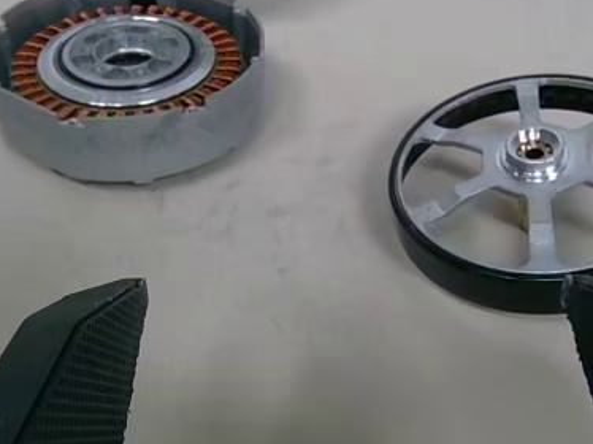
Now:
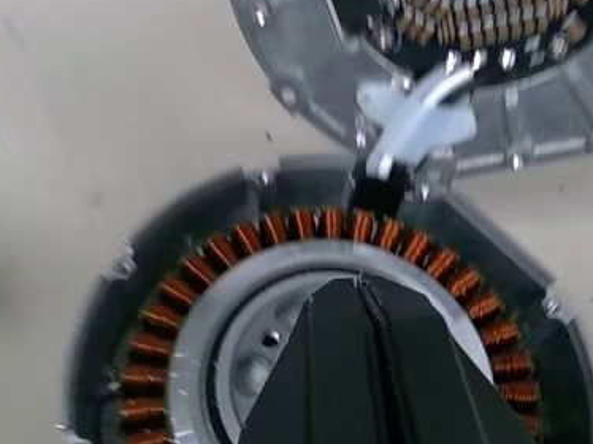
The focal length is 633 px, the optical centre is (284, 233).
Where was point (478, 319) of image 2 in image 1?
[205, 30]
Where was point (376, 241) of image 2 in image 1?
[145, 13]
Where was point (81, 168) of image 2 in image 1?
out of view
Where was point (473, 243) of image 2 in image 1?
[196, 2]
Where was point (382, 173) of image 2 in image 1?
out of view
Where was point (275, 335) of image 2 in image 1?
[95, 46]
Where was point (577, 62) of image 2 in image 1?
out of view
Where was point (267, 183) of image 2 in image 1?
out of view
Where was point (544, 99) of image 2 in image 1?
out of view
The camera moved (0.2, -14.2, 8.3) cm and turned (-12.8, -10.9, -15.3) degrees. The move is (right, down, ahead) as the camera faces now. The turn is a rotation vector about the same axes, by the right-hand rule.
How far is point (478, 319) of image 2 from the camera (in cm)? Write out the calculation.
Match in image 1: (205, 30)
Lens distortion: small
Corrected for the turn = (205, 30) rotated by (12.8, 10.9, 15.3) degrees = (406, -139)
Shift in y = -139 - 319 = -458 px
Pixels from centre = -139 - 233 = -372 px
Depth = (focal length × move down - pixels from centre × move ahead) / shift = (633 × (-14.2) - (-372) × 8.3) / (-458) = (-8988.6 - (-3087.6)) / (-458) = -5901 / (-458) = 12.9 cm
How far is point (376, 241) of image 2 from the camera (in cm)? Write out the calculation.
Match in image 1: (145, 13)
Lens distortion: small
Corrected for the turn = (145, 13) rotated by (12.8, 10.9, 15.3) degrees = (347, -172)
Shift in y = -172 - 241 = -413 px
Pixels from centre = -172 - 233 = -405 px
Depth = (focal length × move down - pixels from centre × move ahead) / shift = (633 × (-14.2) - (-405) × 8.3) / (-413) = (-8988.6 - (-3361.5)) / (-413) = -5627.1 / (-413) = 13.6 cm
